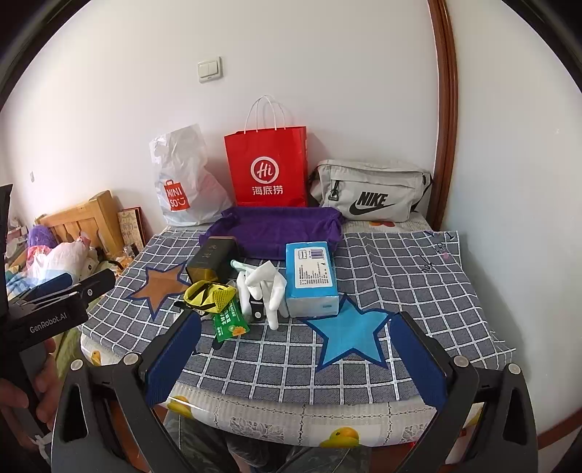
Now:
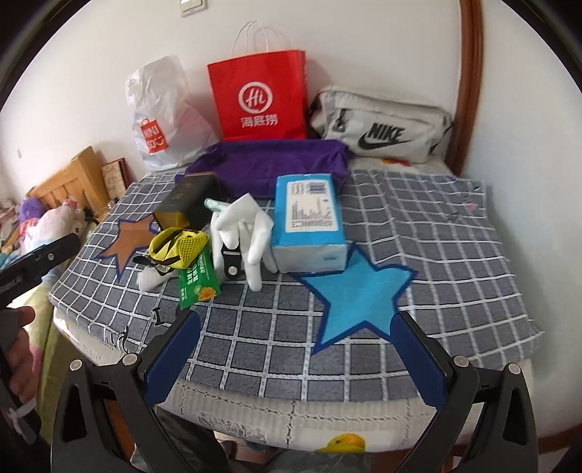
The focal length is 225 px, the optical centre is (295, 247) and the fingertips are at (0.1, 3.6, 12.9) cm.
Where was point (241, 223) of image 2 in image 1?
[262, 281]
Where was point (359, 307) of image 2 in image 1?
[349, 339]
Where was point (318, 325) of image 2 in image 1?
[320, 352]
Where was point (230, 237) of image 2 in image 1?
[256, 291]
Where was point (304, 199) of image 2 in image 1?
[307, 263]
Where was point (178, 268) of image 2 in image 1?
[213, 312]
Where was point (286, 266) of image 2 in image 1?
[295, 313]
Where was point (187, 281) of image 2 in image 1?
[221, 322]
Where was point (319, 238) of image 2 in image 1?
[319, 292]
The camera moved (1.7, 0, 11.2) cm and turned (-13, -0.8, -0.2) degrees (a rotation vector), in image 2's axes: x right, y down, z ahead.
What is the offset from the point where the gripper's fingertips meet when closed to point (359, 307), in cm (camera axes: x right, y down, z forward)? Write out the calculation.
Same point in image 1: (349, 339)
Lens distortion: too large to triangulate
Depth by eye ≈ 25.4 cm
Right of the camera ≈ 7.6 cm
Down from the camera ≈ 7.1 cm
Offset = (right, down, depth) − fingertips = (7.6, 7.1, 25.4) − (0.1, 3.6, 12.9) = (7.5, 3.5, 12.5) cm
Would the fingertips close on that exact spot? no
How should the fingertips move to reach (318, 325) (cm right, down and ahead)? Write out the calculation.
Same point in image 1: (320, 352)
Lens distortion: too large to triangulate
Depth by eye ≈ 24.8 cm
Right of the camera ≈ 2.7 cm
Down from the camera ≈ 8.9 cm
Offset = (right, down, depth) − fingertips = (2.7, 8.9, 24.8) − (0.1, 3.6, 12.9) = (2.6, 5.3, 11.9) cm
Would the fingertips close on that exact spot? no
